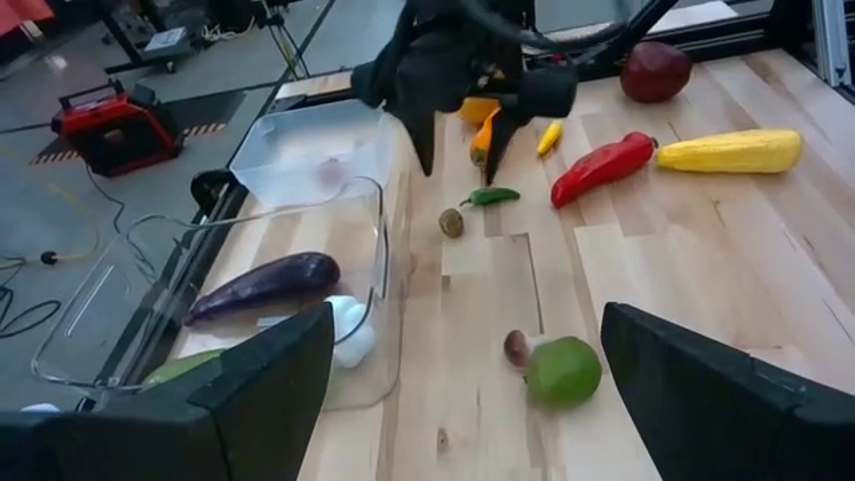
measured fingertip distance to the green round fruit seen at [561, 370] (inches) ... 8.2
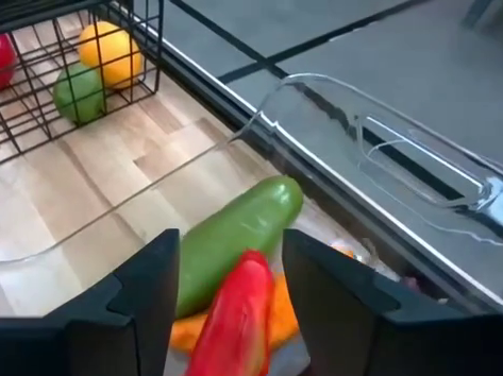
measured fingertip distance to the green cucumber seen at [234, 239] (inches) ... 4.1
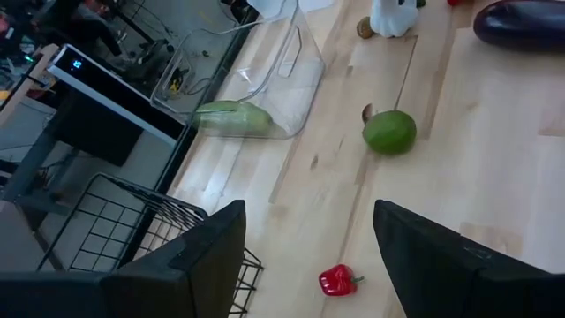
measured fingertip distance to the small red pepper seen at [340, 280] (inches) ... 7.3
